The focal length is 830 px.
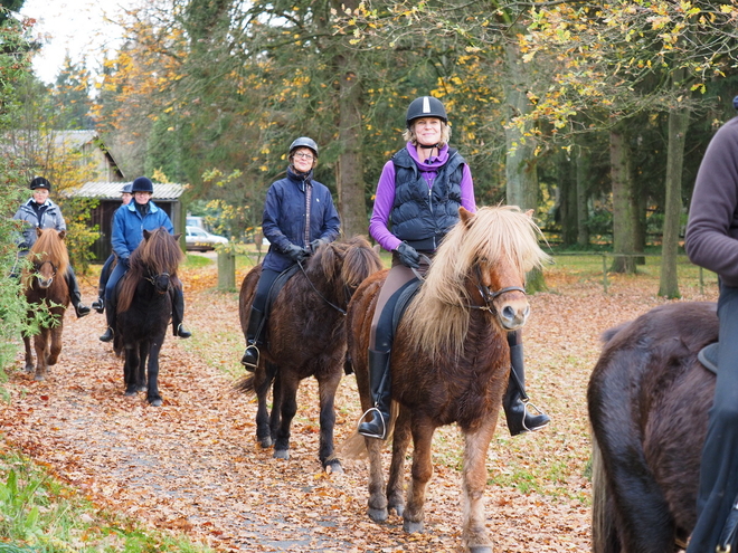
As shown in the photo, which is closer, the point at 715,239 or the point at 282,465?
the point at 715,239

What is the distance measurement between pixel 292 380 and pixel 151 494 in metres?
1.95

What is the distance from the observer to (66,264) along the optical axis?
1209 centimetres

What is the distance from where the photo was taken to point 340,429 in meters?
9.55

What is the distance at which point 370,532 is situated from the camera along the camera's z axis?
20.0ft

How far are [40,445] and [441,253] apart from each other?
446cm

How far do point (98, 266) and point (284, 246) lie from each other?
2721 centimetres

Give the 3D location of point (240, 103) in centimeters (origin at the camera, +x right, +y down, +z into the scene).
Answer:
(-321, -435, 2089)

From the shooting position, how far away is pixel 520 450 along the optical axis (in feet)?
28.8

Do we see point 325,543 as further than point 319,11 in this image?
No

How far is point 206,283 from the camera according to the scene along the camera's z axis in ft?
94.9

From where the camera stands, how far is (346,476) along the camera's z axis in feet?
25.1

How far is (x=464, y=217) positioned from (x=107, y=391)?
753 cm

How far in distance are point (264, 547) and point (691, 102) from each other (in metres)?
14.8

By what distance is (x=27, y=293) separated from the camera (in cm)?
1210

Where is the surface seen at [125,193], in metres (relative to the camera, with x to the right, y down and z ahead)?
(-4.15, -1.41, 14.21)

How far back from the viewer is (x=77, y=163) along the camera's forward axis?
2691 centimetres

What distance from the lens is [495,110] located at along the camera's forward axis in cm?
2239

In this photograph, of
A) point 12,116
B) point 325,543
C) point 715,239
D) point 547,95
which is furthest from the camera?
point 547,95

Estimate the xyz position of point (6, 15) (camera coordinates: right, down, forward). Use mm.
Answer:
(-3588, -2587, 8227)

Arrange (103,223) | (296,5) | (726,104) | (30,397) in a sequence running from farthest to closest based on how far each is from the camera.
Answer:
(103,223)
(726,104)
(296,5)
(30,397)

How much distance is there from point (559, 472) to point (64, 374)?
7768 mm

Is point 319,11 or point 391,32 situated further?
point 319,11
